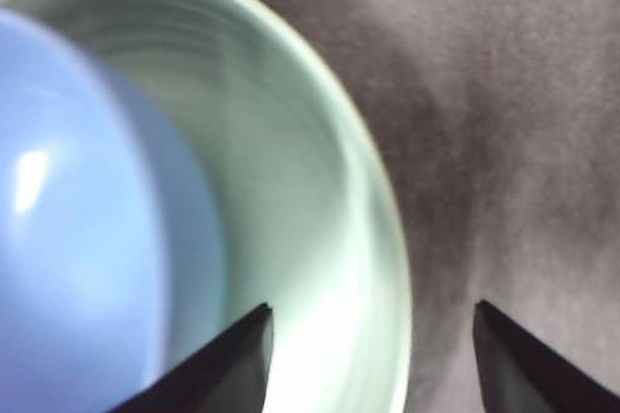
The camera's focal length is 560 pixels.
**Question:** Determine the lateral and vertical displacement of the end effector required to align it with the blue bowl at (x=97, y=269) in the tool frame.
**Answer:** left 9.8 centimeters, down 2.7 centimeters

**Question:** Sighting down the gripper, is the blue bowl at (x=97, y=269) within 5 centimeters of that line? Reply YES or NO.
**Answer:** NO

